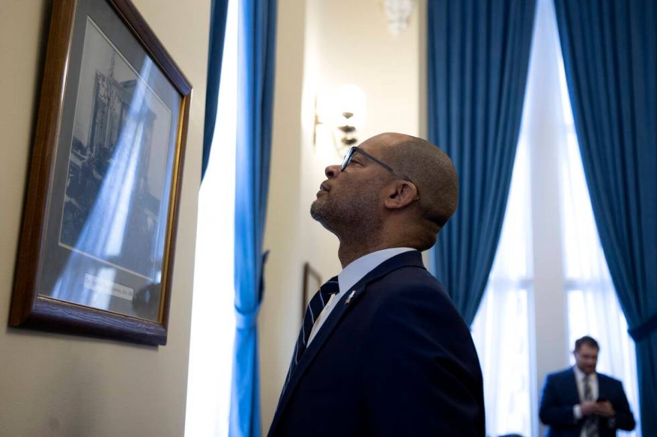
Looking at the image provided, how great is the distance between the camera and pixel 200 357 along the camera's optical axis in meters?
3.88

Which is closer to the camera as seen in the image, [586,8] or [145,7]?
[145,7]

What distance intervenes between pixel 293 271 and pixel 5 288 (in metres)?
3.84

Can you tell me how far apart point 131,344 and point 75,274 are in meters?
0.43

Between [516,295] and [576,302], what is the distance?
1.80ft

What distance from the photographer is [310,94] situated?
18.9ft

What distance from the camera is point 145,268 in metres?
2.01

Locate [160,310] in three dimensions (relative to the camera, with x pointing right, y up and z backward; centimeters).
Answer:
(-49, -27, -212)

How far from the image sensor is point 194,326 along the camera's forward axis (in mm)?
3803

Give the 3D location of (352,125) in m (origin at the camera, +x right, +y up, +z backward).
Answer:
(0.20, 0.79, -6.08)

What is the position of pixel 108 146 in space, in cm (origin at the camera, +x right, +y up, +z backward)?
(-53, 18, -174)

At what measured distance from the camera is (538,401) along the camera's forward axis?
6.39 m

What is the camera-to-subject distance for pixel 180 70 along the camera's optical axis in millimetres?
2266

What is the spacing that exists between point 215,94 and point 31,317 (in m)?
1.83

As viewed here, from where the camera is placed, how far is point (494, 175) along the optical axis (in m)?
6.71

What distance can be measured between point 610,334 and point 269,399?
3.31m

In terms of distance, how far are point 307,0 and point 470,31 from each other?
6.98 ft

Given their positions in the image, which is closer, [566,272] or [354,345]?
[354,345]

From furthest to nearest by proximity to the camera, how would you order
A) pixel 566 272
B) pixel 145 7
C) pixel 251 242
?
pixel 566 272, pixel 251 242, pixel 145 7

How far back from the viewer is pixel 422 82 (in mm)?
7020

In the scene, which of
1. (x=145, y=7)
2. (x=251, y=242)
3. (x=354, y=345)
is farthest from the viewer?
(x=251, y=242)

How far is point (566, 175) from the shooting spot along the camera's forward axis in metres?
6.89

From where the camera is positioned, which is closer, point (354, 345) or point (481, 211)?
point (354, 345)
